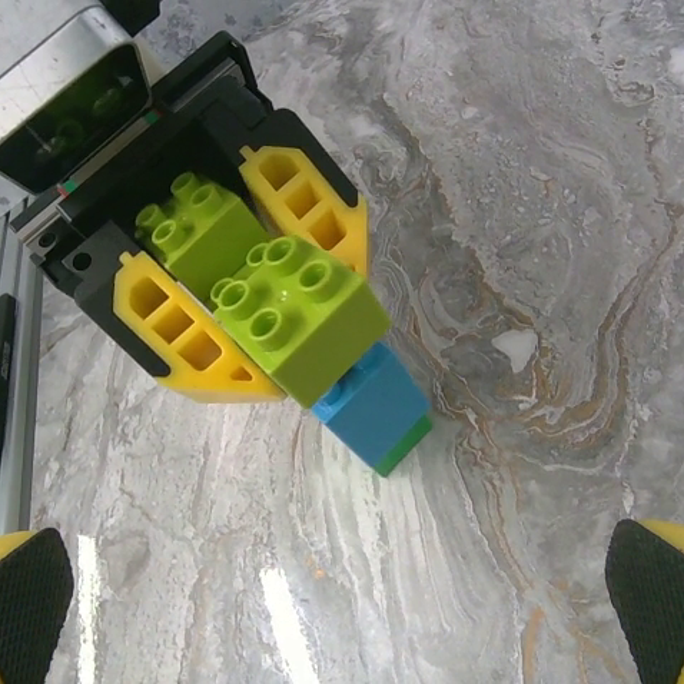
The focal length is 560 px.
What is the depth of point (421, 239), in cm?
30.8
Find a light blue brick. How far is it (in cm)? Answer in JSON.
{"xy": [372, 402], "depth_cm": 18.9}
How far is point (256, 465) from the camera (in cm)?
27.7
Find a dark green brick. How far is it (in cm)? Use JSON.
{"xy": [408, 448], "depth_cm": 23.5}
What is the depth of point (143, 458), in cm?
32.0
